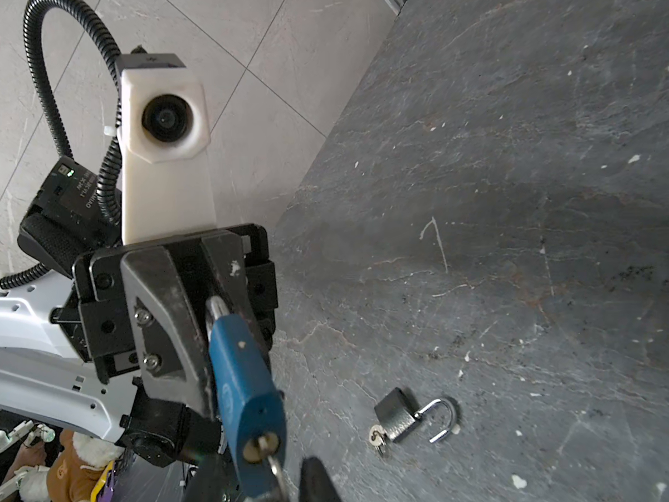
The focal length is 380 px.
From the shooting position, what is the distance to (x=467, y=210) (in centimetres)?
38.9

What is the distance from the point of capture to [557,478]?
0.807ft

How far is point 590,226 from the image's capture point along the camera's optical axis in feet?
1.00

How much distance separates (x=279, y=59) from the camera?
0.71 meters

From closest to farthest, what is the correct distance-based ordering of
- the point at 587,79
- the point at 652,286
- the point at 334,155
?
1. the point at 652,286
2. the point at 587,79
3. the point at 334,155

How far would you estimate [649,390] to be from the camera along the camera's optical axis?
9.45 inches

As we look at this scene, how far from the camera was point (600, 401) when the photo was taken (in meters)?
0.25

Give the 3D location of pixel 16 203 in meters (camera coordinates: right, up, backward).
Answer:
(-0.548, 0.079, -0.552)

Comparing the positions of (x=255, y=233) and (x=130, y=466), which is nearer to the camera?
(x=255, y=233)

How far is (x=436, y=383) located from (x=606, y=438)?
0.11 m

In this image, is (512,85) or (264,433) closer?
(264,433)

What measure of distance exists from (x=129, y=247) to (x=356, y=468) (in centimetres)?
27.7

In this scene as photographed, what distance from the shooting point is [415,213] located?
1.441ft

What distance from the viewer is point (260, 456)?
0.09m

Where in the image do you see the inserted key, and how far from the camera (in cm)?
(273, 465), 9.2 cm

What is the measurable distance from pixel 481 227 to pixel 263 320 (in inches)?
9.47

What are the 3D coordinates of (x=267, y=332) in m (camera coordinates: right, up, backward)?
(-0.040, -0.044, -0.209)

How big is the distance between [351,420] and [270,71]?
0.60 m
